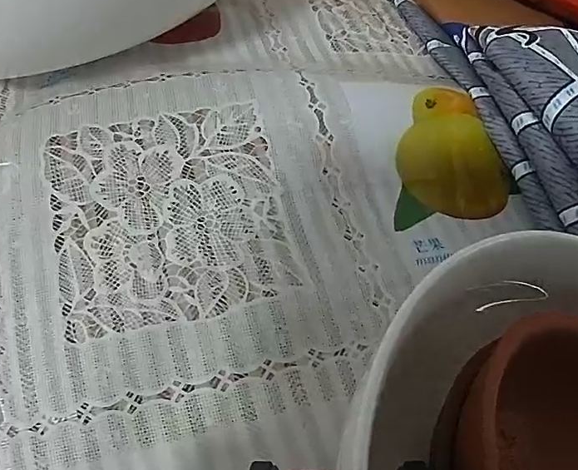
the desk at x=149, y=219 z-depth (cm) = 16.6
the white bowl at x=523, y=302 z-depth (cm) = 12.0
point x=482, y=30 z-depth (cm) = 19.9
